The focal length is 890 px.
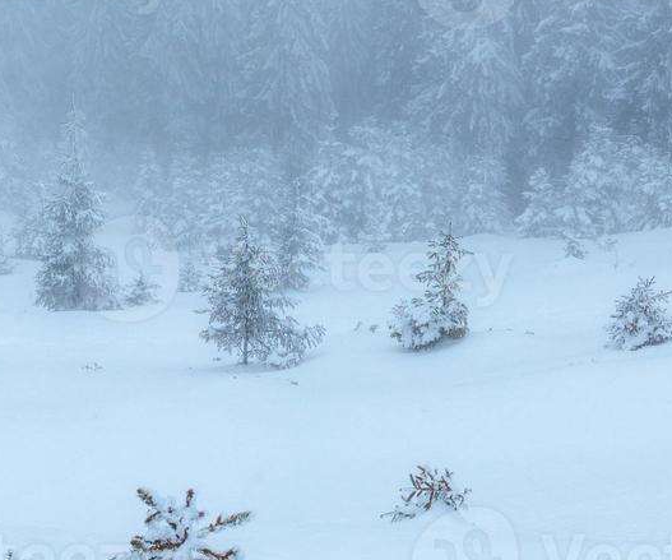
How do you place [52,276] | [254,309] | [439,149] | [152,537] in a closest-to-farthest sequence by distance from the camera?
[152,537] → [254,309] → [52,276] → [439,149]

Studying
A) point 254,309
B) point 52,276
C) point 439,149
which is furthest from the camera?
point 439,149

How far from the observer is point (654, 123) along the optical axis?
33743mm

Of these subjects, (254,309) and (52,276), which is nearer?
(254,309)

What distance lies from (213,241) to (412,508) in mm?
25963

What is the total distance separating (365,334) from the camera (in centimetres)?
1943

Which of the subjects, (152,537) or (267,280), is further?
(267,280)

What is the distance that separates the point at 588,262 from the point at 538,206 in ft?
20.7

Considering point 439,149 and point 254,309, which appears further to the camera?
point 439,149

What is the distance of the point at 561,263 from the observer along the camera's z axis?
2691 centimetres

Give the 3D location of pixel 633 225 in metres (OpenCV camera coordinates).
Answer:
(10.54, -1.95, 31.14)

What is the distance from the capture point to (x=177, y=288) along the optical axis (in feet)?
93.4

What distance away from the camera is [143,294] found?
26056 millimetres

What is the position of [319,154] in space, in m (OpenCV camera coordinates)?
(-0.66, -5.12, 36.54)

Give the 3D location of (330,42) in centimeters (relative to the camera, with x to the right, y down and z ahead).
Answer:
(-21, -1113, 4204)

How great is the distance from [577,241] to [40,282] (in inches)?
634

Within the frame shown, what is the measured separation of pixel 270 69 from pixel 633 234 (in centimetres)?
1742

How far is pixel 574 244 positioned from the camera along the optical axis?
27261 mm

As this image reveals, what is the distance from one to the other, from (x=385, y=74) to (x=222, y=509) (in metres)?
33.3

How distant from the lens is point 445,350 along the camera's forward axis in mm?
16638

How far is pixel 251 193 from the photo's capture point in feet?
114

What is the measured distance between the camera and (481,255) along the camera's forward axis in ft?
97.4

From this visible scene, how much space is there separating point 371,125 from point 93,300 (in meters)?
16.7
